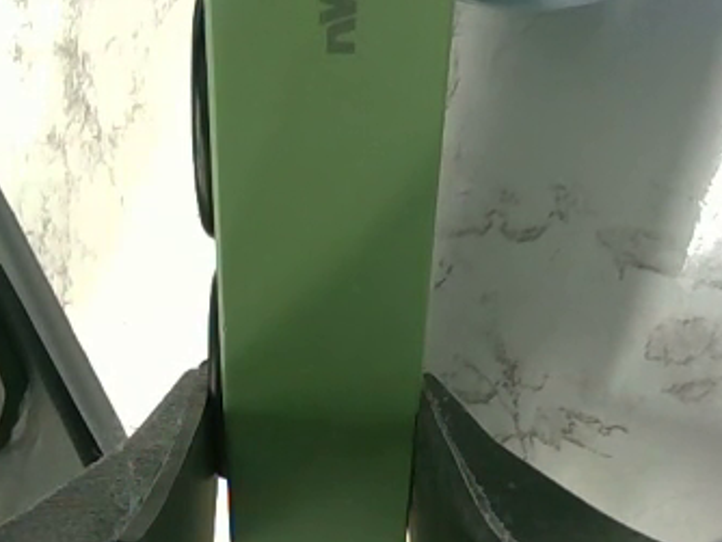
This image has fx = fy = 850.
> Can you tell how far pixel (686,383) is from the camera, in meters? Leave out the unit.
0.129
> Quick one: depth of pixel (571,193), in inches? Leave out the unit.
5.5
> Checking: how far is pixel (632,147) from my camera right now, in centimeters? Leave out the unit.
13.0
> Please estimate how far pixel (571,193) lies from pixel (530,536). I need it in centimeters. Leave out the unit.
7.3
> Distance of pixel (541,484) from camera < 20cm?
Yes.
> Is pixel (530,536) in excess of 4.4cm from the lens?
Yes.
